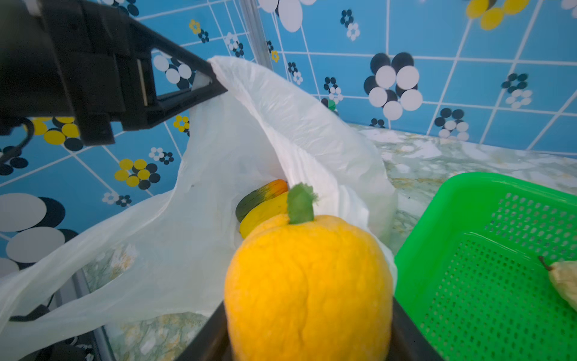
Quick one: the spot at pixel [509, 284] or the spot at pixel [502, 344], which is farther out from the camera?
Of the two, the spot at pixel [502, 344] and the spot at pixel [509, 284], the farther is the spot at pixel [509, 284].
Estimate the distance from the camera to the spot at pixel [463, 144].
Seen from the camera, the spot at pixel [463, 144] lies at a depth of 48.8 cm.
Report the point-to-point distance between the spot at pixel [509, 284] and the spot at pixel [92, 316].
The direct distance between the spot at pixel [509, 284] and the spot at pixel [92, 316] works out to 47.9 cm.
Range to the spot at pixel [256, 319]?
From the viewpoint of this photo, the spot at pixel [256, 319] is 5.7 cm away.
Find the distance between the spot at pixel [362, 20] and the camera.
The spot at pixel [362, 20] sits 51.5 cm from the camera.
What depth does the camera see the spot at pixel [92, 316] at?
The distance from the camera to the spot at pixel [92, 316] is 18.2 cm.
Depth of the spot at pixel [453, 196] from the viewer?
The camera sees the spot at pixel [453, 196] at a depth of 29.0 cm.
